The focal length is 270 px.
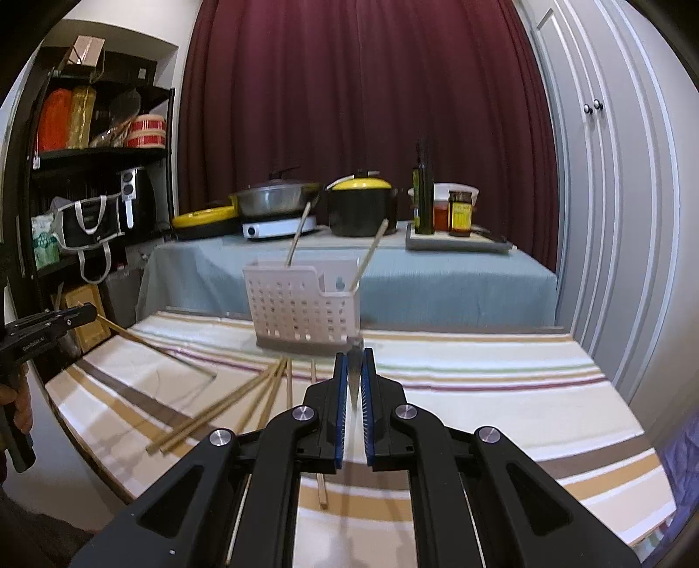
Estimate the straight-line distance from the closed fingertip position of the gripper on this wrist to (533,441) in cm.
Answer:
24.5

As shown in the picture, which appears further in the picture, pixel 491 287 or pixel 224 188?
pixel 224 188

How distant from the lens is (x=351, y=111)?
0.975 m

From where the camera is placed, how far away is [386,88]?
0.865 metres

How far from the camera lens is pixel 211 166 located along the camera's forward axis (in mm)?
1107

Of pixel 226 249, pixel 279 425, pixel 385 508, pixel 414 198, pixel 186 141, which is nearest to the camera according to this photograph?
pixel 279 425

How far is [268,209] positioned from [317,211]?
9.40 inches

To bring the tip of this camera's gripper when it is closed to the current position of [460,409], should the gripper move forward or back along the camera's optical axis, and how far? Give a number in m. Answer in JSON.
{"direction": "forward", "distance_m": 0.154}

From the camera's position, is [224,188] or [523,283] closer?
[523,283]

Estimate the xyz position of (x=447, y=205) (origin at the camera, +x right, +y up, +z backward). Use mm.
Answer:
(274, 259, -714)

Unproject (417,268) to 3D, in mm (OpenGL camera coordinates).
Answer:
(147, 61, -597)

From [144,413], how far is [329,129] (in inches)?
46.24

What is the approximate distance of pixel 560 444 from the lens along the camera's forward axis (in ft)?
0.631

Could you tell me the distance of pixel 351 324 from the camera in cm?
40.1

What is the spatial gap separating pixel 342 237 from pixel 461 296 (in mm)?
387

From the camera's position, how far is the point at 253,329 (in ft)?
1.694

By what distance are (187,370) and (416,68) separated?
1.278 metres

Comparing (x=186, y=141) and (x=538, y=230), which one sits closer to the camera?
(x=538, y=230)

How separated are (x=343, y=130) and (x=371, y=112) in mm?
165

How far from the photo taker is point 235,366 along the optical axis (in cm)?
39.1

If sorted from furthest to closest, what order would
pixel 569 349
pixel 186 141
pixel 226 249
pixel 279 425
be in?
pixel 186 141
pixel 226 249
pixel 569 349
pixel 279 425

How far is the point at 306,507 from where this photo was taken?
17.6 cm

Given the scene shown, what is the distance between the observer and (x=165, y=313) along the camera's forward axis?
0.607 m

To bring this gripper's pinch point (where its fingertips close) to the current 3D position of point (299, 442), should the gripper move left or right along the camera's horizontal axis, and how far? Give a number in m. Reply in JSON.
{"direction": "left", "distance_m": 0.017}

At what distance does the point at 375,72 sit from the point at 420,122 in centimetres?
30.0

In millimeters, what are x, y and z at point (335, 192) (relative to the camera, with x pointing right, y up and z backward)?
(-52, 300, -743)

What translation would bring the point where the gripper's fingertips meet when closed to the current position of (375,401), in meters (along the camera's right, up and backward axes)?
(0.006, 0.000, 0.044)
